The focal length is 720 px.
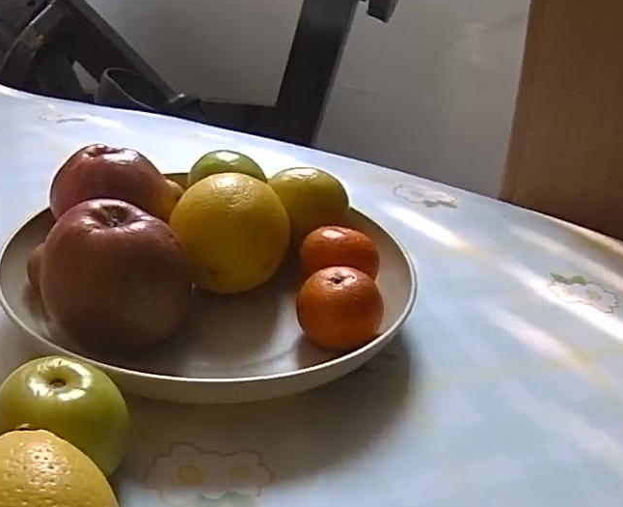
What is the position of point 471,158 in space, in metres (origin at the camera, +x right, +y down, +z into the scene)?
(0.275, -0.167, 1.213)

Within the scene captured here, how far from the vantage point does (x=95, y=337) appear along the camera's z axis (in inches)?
11.50

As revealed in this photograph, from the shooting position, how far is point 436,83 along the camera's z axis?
118.6cm

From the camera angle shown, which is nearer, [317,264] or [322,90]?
[317,264]

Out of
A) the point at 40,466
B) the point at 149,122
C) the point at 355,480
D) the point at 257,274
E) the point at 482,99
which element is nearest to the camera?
the point at 40,466

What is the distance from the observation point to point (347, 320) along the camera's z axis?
0.317m

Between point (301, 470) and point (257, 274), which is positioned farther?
point (257, 274)

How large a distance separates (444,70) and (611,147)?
2.257 ft

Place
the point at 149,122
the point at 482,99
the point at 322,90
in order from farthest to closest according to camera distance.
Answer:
the point at 482,99 > the point at 322,90 > the point at 149,122

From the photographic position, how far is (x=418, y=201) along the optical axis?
0.515 m

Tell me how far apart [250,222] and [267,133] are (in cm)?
69.3

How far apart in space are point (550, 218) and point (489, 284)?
14.0cm

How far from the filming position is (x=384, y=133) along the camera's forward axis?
1246mm

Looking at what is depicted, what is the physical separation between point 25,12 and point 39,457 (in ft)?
3.476

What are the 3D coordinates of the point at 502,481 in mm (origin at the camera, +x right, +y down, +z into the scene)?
(79, 85, 272)

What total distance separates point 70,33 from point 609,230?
0.834 meters

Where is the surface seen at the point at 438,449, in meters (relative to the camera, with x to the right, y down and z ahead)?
(0.053, 0.076, 0.285)

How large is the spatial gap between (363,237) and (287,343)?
0.070m

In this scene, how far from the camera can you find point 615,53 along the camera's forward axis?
19.28 inches

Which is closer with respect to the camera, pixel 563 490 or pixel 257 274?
pixel 563 490

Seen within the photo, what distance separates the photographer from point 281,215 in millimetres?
350

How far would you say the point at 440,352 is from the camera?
0.349 m

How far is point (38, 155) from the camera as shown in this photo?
535mm
